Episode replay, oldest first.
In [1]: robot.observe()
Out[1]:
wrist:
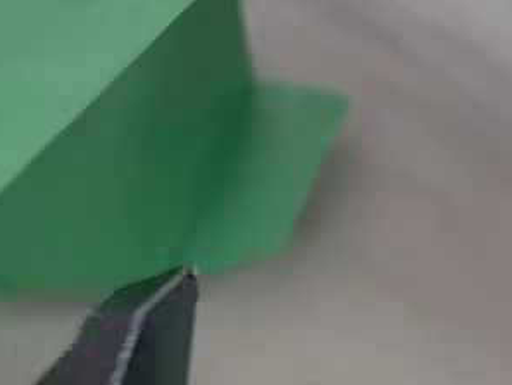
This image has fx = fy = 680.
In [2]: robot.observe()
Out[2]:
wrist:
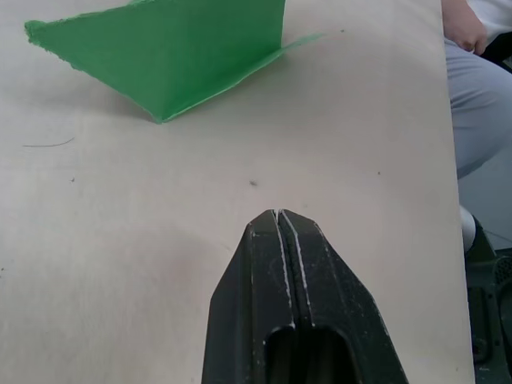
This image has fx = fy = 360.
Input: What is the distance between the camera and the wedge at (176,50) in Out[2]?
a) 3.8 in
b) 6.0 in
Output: b)
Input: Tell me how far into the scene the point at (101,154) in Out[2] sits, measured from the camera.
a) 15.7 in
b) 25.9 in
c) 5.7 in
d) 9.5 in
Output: c)
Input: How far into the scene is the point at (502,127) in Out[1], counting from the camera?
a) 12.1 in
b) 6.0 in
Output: a)
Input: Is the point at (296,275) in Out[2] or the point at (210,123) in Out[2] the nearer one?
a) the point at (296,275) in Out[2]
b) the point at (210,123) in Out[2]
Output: a)
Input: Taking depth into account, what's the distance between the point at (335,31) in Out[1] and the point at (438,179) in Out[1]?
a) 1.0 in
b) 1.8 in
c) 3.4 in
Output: c)
